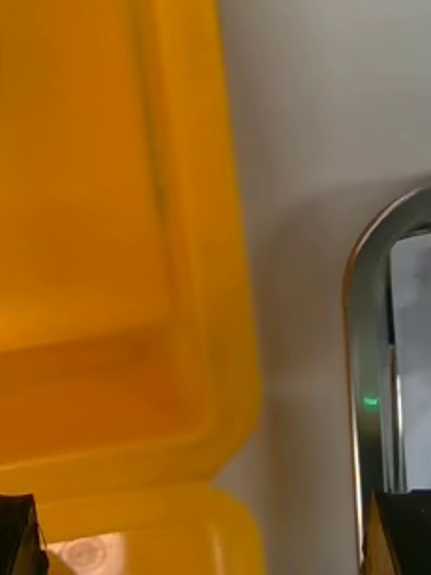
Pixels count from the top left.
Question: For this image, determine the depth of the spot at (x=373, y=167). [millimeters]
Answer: about 274 millimeters

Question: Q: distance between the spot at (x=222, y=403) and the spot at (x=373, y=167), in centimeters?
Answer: about 10.9 centimeters

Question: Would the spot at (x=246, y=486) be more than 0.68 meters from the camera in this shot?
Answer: no

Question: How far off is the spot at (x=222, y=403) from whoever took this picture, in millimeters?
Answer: about 225 millimeters

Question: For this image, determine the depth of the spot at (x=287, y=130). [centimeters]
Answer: about 26.5 centimeters

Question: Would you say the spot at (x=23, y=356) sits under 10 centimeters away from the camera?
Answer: no

